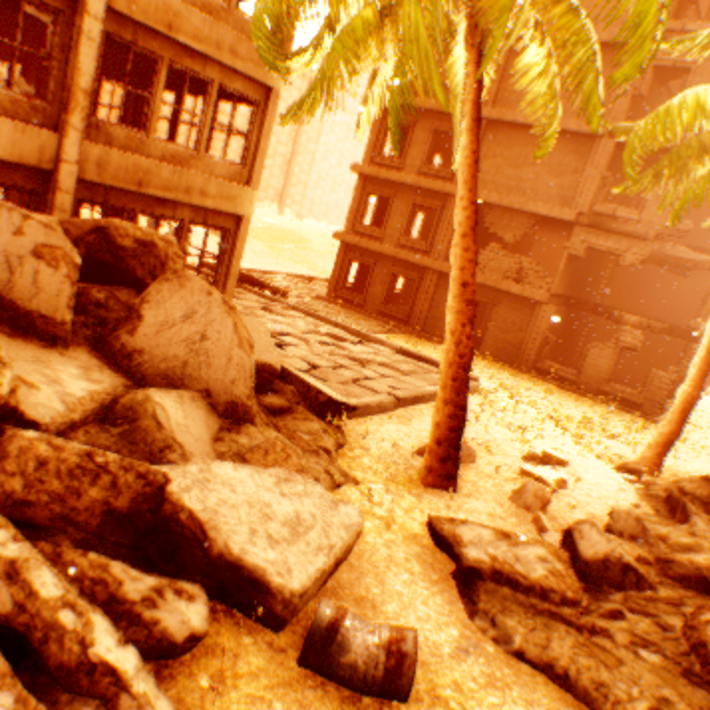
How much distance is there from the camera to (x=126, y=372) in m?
7.87

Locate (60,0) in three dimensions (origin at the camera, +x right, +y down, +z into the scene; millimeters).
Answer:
(-4971, -5931, 10660)

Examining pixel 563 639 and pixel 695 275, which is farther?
pixel 695 275

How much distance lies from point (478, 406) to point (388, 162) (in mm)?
16019

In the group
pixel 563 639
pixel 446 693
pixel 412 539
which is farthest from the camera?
pixel 412 539

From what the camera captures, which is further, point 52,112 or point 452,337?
point 52,112

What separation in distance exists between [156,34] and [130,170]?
2574 millimetres

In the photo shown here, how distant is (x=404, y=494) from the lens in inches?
355

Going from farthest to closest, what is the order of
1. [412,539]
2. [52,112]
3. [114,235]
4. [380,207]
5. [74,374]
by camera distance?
1. [380,207]
2. [52,112]
3. [114,235]
4. [412,539]
5. [74,374]

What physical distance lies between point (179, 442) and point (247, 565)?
2346mm

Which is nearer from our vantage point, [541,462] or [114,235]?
[114,235]

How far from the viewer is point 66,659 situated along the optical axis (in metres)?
3.93

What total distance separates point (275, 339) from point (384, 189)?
14662 millimetres

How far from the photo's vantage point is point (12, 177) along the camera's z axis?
10925 millimetres

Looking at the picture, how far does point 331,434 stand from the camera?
33.1 feet

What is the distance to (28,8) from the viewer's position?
588 inches

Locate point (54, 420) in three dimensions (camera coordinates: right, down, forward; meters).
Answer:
(-2.83, 0.62, 5.80)

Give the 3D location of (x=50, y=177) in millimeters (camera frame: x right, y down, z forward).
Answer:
(-5592, -3222, 11478)

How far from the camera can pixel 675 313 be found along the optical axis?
1253 inches

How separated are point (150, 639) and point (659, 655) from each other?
4.82 meters

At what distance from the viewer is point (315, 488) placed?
6548 mm

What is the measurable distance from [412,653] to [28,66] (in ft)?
70.9

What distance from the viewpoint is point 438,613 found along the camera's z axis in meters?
6.09
